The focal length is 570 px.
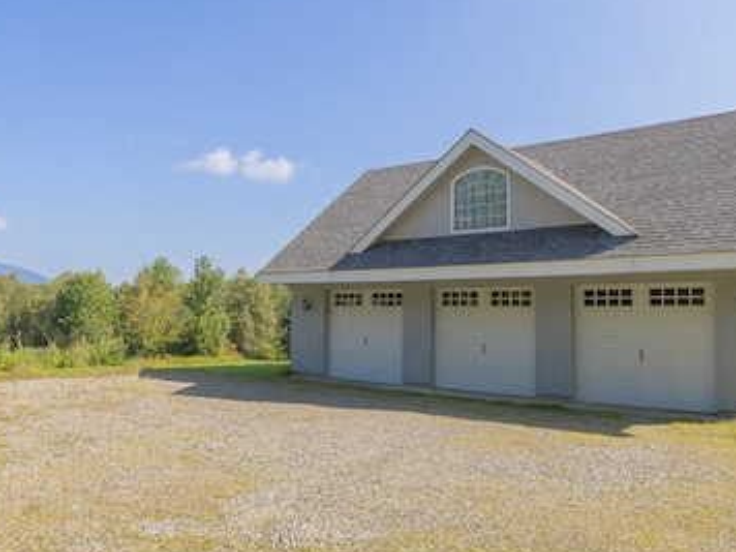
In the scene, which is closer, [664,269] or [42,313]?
[664,269]

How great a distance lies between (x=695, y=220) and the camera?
10152 mm

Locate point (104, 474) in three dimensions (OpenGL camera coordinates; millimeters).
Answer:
(-2915, -2207, -6290)

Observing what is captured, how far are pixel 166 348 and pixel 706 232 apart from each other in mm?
20517

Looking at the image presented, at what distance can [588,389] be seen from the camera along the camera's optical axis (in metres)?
11.1

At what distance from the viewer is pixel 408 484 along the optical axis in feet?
19.6

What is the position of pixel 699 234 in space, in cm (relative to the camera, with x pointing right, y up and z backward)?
(560, 68, -970)

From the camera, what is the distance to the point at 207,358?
21987 millimetres

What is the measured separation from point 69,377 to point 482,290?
10.9 m

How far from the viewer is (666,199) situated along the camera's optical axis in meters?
11.1

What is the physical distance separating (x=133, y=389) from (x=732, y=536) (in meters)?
11.9

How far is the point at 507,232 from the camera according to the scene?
12.5 meters

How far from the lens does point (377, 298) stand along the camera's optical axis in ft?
46.9

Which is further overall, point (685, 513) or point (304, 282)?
point (304, 282)

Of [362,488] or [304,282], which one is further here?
[304,282]

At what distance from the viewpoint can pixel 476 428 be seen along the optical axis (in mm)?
8815

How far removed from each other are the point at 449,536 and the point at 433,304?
29.0 feet

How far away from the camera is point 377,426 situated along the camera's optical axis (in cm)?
895

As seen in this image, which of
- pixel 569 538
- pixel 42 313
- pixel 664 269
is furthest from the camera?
pixel 42 313

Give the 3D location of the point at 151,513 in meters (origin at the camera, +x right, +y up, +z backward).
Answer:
(-1.93, -2.13, -5.06)

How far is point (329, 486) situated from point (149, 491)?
1802mm

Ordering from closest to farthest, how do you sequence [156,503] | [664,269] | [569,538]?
[569,538] < [156,503] < [664,269]

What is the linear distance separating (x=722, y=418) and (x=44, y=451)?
34.0 ft
